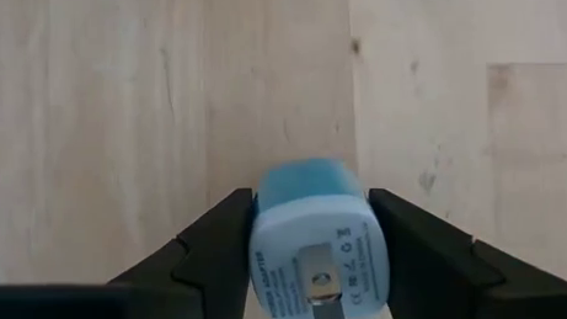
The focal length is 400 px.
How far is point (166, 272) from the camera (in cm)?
6.2
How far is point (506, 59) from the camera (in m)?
0.127
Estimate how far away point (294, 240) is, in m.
0.084
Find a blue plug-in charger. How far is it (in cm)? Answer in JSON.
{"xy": [314, 212], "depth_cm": 8.4}
